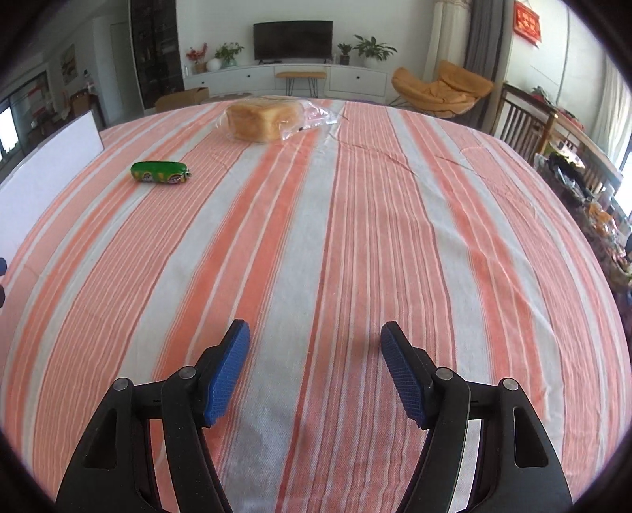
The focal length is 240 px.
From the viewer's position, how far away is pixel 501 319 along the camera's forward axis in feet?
0.412

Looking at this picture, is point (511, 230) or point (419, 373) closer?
point (419, 373)

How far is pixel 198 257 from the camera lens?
0.510ft

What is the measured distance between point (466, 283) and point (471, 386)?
9.9 centimetres

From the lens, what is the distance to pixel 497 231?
0.182 metres

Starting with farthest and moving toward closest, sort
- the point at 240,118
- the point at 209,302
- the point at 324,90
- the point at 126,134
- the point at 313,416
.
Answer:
the point at 324,90 → the point at 126,134 → the point at 240,118 → the point at 209,302 → the point at 313,416

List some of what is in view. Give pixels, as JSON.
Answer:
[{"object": "white board", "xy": [43, 173]}]

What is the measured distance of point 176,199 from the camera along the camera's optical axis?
0.656 feet

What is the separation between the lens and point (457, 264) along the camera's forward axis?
0.509ft

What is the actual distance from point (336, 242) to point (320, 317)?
2.27 inches

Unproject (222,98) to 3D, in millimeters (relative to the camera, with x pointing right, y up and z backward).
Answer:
(-986, 1772, -2105)

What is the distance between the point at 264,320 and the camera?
0.423ft

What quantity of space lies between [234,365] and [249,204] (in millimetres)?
136

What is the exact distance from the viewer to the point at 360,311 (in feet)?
0.437

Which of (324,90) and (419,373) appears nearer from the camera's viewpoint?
(419,373)

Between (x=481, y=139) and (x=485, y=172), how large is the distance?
191 mm

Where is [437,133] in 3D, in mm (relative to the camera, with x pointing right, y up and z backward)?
(214, 217, -336)

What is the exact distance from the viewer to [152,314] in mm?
126
